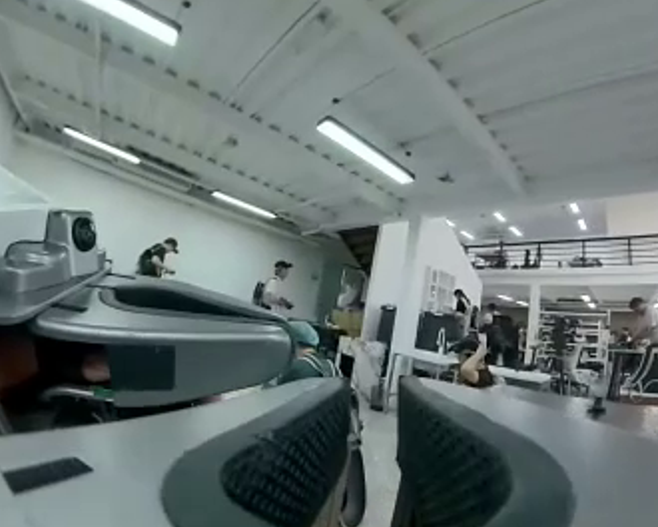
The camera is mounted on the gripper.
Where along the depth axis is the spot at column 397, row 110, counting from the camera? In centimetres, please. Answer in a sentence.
From where the picture was taken, the spot at column 397, row 110 is about 299.2 cm away.

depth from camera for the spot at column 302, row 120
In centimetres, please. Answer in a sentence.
The range from the camera to the spot at column 302, row 120 is 361.3 cm.

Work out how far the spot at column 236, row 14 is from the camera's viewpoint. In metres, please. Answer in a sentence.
The spot at column 236, row 14 has a depth from the camera of 2.102 m.

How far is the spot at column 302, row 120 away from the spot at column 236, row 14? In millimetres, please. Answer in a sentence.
The actual distance between the spot at column 302, row 120 and the spot at column 236, row 14 is close to 1624 mm.

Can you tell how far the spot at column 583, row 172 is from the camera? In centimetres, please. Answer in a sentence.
The distance from the camera to the spot at column 583, row 172 is 294.5 cm.

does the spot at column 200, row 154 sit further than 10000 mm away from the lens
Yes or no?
No

